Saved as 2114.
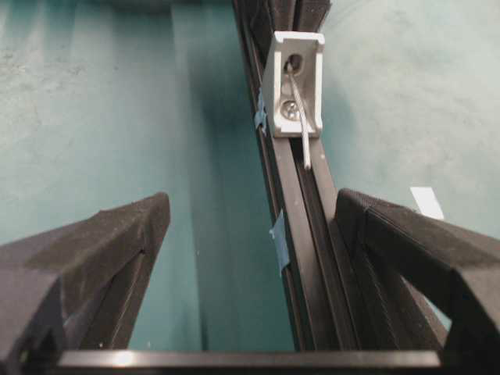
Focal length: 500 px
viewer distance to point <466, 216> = 22.3cm
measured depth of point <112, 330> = 12.5cm
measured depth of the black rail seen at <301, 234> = 15.9cm
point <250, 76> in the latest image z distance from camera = 22.7cm
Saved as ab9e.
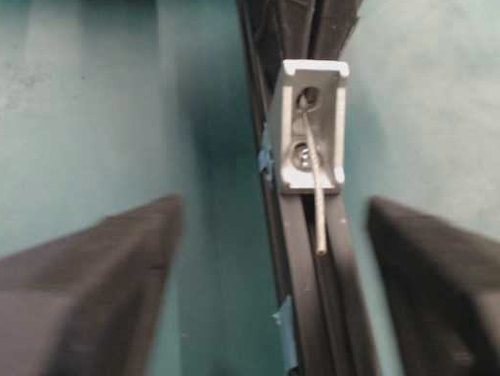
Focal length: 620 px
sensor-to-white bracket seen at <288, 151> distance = 18.1cm
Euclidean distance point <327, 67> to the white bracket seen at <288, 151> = 2.6cm
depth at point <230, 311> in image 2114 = 17.8cm
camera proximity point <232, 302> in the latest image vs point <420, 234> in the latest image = point <420, 234> in the latest image
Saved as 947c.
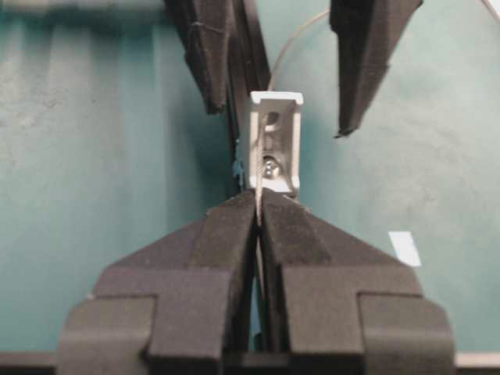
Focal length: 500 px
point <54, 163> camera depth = 22.2cm
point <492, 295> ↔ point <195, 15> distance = 17.3cm
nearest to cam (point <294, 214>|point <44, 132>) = point <294, 214>
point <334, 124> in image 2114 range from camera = 25.0cm
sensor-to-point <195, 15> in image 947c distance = 14.7cm
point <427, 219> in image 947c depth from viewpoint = 23.7cm
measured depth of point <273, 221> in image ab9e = 18.6cm
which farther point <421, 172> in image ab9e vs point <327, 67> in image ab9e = point <421, 172> in image ab9e
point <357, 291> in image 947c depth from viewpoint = 8.1cm
